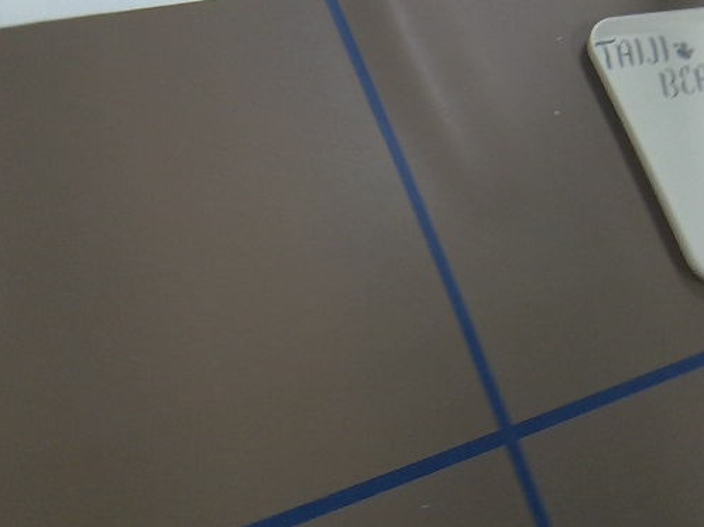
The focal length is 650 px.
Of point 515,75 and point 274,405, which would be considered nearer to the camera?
point 274,405

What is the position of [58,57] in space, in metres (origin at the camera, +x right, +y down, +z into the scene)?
(-0.227, -0.160, 0.506)

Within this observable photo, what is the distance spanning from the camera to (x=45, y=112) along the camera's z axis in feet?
1.608

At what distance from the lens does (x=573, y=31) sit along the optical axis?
59.1 centimetres

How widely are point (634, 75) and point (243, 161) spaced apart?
35.7 cm

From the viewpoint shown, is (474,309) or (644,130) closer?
(474,309)

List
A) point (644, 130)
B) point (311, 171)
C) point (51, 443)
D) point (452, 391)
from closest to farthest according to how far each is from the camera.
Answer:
point (51, 443), point (452, 391), point (311, 171), point (644, 130)

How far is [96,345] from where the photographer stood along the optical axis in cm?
43.2

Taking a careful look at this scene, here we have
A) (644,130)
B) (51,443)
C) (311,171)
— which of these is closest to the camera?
(51,443)

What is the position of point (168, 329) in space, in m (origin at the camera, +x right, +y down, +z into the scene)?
(-0.124, 0.044, 0.442)

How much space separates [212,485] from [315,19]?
37.5 cm

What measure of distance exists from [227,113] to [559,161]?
27.2 cm

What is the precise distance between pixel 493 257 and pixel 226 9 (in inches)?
11.77

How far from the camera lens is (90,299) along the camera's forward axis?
44.3 centimetres

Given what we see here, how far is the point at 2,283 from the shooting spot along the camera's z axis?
43.9 centimetres

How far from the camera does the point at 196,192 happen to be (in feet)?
1.583

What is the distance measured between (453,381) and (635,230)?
0.201 metres

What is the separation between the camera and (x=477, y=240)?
1.646 ft

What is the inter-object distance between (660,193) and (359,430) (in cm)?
31.2

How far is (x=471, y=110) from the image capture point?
540 millimetres

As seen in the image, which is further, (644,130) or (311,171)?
(644,130)

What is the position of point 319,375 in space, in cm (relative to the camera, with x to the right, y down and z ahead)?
(-2.2, 7.6, 44.2)

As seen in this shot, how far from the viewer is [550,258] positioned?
503mm
